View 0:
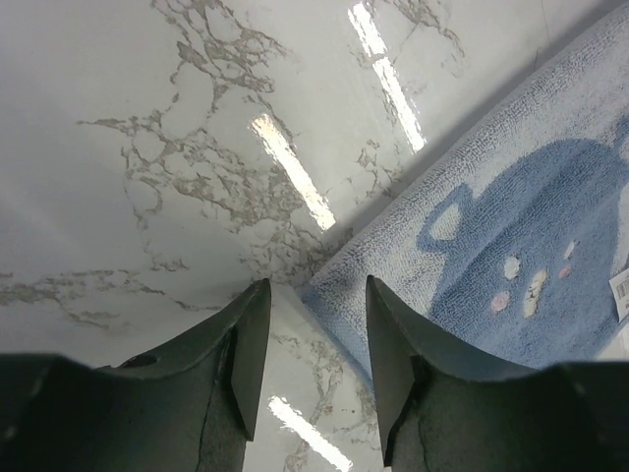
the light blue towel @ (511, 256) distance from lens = 20.3 cm
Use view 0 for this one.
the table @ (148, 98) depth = 11.8 cm
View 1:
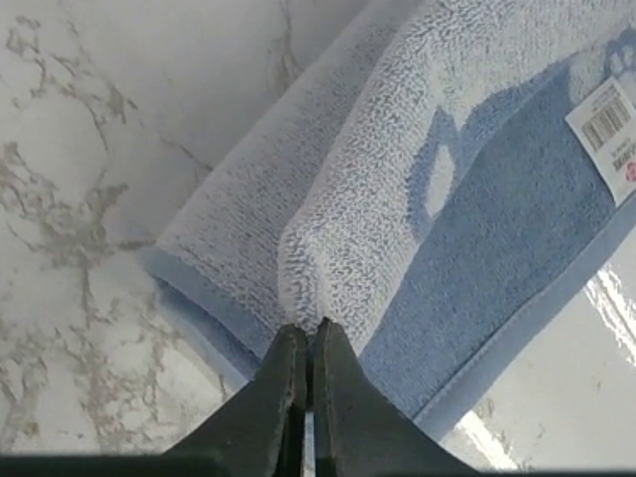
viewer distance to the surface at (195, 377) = 23.2 cm
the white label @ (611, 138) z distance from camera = 28.3 cm
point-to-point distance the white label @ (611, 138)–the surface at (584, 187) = 2.5 cm
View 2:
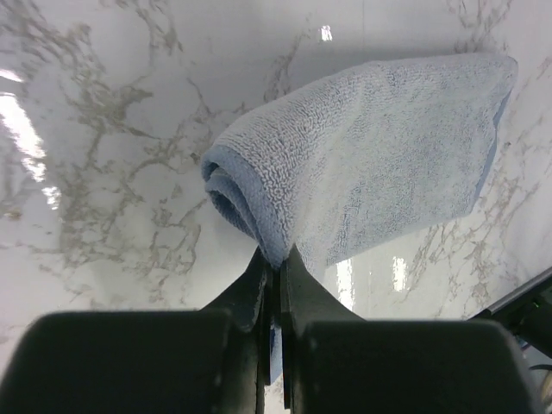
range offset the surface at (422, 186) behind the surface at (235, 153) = 13.3 cm
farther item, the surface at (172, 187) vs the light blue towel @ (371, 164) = the light blue towel @ (371, 164)
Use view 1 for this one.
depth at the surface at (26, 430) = 21.1 cm
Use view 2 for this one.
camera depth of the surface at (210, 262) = 21.3 cm
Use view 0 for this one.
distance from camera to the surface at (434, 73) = 16.5 cm
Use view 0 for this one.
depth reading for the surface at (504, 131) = 17.8 cm
